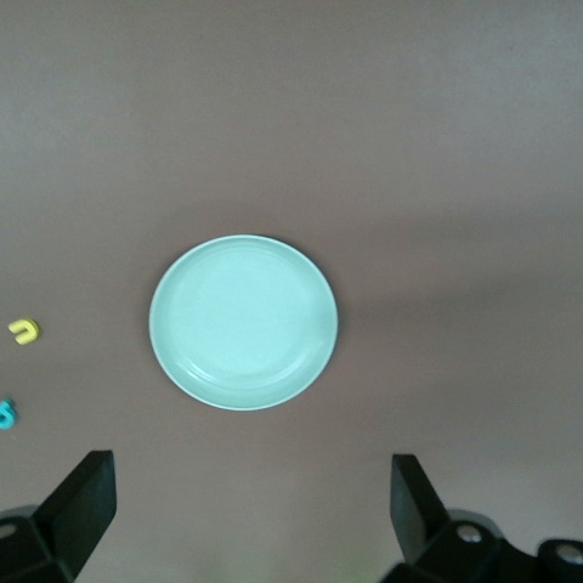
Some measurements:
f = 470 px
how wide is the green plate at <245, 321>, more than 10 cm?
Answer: Yep
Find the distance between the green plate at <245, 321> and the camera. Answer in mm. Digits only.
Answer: 519
